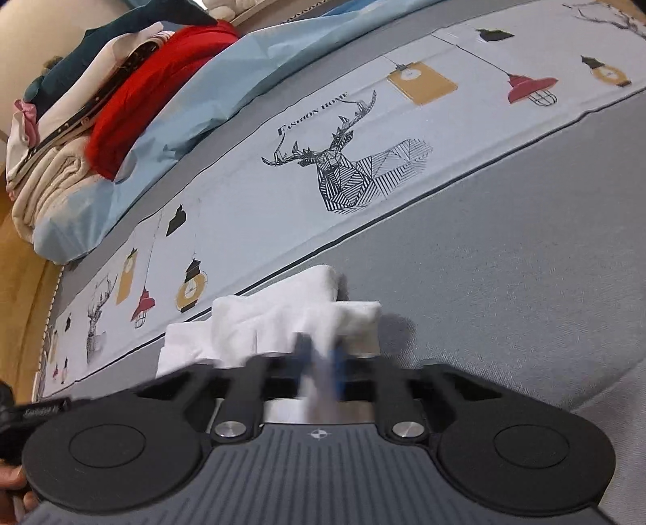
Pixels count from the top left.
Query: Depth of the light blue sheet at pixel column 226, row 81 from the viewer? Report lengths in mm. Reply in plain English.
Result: The light blue sheet at pixel column 226, row 81 lies at roughly 574 millimeters from the camera.
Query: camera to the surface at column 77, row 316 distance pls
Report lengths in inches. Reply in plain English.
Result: The camera sees the surface at column 77, row 316 at a depth of 25.9 inches.
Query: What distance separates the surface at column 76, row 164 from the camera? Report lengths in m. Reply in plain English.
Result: The surface at column 76, row 164 lies at roughly 0.724 meters from the camera.
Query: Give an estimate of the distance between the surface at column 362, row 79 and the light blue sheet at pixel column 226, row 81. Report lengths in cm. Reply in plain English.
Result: The distance of the surface at column 362, row 79 from the light blue sheet at pixel column 226, row 81 is about 35.9 centimeters.
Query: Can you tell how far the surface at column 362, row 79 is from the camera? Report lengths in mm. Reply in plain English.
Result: The surface at column 362, row 79 lies at roughly 397 millimeters from the camera.
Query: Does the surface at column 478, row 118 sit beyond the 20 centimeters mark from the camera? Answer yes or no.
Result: Yes
